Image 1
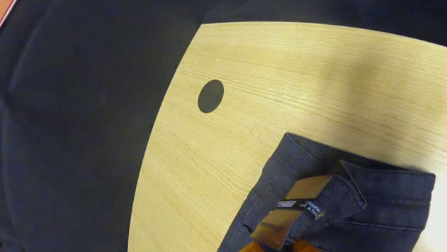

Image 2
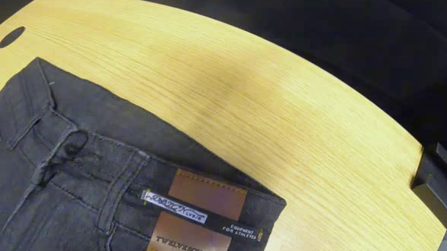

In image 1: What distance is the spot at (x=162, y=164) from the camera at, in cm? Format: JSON {"estimate_cm": 40.2}
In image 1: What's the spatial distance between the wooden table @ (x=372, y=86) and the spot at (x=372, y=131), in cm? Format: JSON {"estimate_cm": 5.2}
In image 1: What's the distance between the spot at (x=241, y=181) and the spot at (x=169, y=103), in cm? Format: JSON {"estimate_cm": 24.7}
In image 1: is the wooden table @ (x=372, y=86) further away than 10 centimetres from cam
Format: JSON {"estimate": true}
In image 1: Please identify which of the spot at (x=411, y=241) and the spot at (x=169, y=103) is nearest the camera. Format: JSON {"estimate": "spot at (x=411, y=241)"}
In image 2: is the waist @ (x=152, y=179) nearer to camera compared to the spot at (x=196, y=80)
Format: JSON {"estimate": true}
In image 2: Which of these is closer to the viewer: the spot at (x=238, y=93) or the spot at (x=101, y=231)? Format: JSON {"estimate": "spot at (x=101, y=231)"}
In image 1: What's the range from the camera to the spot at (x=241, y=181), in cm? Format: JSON {"estimate_cm": 26.7}
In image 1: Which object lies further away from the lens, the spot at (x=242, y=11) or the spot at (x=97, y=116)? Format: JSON {"estimate": "spot at (x=242, y=11)"}
